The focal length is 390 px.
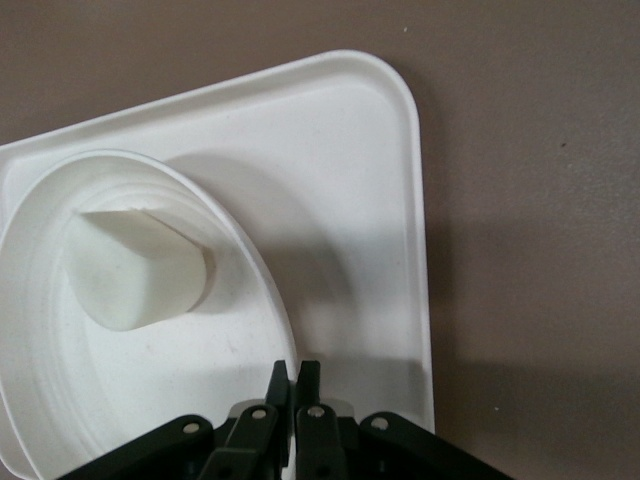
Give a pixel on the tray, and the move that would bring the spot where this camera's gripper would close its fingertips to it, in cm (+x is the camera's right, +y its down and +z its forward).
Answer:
[340,200], offset (1.8, -7.7, -0.3)

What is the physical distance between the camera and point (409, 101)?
5.77 inches

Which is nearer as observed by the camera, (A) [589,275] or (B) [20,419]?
(A) [589,275]

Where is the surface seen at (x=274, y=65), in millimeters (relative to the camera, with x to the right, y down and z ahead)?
(-22, -81, 178)

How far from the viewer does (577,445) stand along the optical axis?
0.131 meters

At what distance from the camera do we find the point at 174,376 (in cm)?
20.8

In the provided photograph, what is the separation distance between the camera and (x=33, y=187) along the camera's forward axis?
195 mm

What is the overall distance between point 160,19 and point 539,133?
199 millimetres

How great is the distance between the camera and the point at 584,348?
0.130 metres

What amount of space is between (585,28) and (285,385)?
0.521 ft

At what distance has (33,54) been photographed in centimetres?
26.1

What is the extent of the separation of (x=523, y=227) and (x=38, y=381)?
273 mm

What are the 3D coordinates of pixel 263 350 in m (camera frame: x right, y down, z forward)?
(-0.028, 0.051, 0.182)

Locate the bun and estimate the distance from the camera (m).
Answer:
(135, 270), 0.157 m

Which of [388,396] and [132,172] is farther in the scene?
[132,172]

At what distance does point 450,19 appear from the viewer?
5.72 inches

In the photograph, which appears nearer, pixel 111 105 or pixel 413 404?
pixel 413 404

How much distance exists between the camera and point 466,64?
0.143 meters

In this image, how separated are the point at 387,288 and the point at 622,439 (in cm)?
9.0

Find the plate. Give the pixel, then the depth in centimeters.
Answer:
[150,401], 21.6 centimeters
